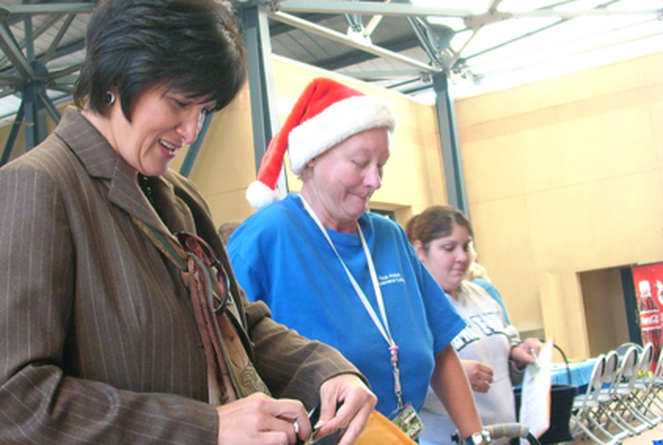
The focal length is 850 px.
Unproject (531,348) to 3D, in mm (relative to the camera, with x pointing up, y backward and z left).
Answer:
(-473, -3253, -750)

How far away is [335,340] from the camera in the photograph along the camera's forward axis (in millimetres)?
1838

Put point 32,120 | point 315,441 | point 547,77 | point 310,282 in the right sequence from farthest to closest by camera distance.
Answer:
point 547,77 > point 32,120 > point 310,282 > point 315,441

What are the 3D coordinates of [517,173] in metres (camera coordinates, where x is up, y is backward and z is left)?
(0.88, -15.55, -3.34)

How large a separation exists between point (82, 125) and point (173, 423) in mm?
457

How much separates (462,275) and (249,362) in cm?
223

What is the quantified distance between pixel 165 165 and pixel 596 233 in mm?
14565

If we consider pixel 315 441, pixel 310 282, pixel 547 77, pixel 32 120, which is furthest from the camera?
pixel 547 77

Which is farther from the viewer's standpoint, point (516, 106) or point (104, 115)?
point (516, 106)

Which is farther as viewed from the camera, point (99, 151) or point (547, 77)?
point (547, 77)

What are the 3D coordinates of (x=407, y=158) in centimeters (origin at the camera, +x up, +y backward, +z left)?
(108, -1441, -127)

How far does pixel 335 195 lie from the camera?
203 cm

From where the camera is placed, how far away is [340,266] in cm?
197

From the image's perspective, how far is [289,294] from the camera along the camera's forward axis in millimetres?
1867

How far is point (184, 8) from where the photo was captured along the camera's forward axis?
1186mm

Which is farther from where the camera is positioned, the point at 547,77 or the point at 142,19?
the point at 547,77

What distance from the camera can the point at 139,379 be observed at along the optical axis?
1.08 m

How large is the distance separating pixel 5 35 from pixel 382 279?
11162 mm

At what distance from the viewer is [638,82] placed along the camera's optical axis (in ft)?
48.1

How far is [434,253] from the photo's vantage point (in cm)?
337

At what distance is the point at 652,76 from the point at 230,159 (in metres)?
7.58

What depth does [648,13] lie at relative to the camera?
539 inches

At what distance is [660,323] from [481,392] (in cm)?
1247
